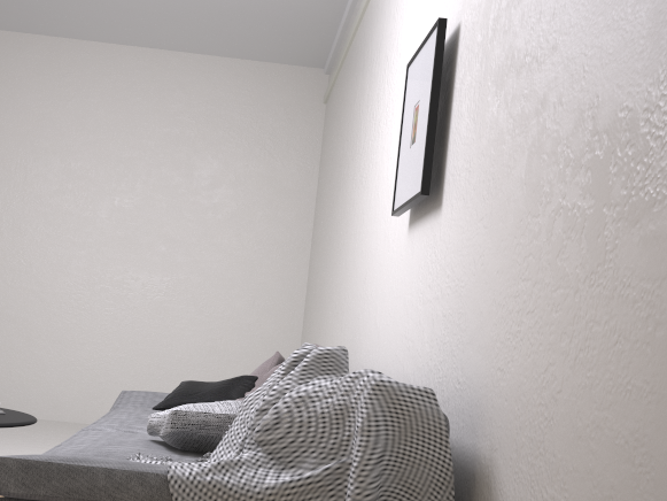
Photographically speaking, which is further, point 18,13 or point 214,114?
point 214,114

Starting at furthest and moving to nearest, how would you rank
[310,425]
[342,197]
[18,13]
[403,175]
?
1. [18,13]
2. [342,197]
3. [403,175]
4. [310,425]

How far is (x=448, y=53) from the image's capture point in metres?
3.49

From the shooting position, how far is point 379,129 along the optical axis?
505 centimetres

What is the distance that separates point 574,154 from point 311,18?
575cm

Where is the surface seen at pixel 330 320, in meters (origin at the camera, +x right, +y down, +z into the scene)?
(-0.02, 0.44, 6.39)

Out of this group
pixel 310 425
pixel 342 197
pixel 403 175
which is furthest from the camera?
pixel 342 197

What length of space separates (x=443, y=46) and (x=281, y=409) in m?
1.44

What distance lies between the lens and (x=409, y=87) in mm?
3815

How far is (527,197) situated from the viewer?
2.32m

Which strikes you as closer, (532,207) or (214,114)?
(532,207)

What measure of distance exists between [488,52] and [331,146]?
492 centimetres

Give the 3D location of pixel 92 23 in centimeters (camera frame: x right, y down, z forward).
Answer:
(-192, -180, 815)

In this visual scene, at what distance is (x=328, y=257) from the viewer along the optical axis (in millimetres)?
6941

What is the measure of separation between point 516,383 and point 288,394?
1.93ft

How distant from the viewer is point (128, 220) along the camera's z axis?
28.0ft

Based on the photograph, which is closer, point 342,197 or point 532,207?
point 532,207

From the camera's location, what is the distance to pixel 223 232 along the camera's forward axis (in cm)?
863

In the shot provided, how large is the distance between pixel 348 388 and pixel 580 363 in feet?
2.46

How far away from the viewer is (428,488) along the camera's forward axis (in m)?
2.39

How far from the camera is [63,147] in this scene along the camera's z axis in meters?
8.54

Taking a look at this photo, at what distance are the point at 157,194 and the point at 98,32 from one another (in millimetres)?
1397

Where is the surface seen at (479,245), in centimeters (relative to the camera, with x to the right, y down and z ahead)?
(38, -1, 272)
